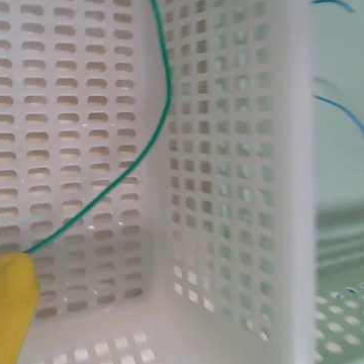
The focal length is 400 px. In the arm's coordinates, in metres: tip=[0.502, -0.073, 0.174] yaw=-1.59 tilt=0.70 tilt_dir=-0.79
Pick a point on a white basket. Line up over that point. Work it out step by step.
White basket: at (218, 38)
Going straight down, the gripper lands at: (99, 197)
Offset right in the image ~ 0.042 m
Offset up in the image ~ 0.082 m
Image right, in the arm's axes = (cos(yaw), sin(yaw)) = (cos(-1.59), sin(-1.59)) = (-0.019, -1.000)
Image up, in the arm's axes = (-sin(yaw), cos(yaw)) = (1.000, -0.019)
Move = offset right * image right + offset up * image up = 0.042 * (-0.019, -1.000) + 0.082 * (1.000, -0.019) = (0.081, -0.044) m
Goal = tip + move = (0.502, -0.073) + (0.081, -0.044) = (0.583, -0.117) m
Distance to move = sqrt(0.081**2 + (-0.044)**2) = 0.092 m
Already lined up (within 0.02 m)? 0.092 >= 0.02, so no
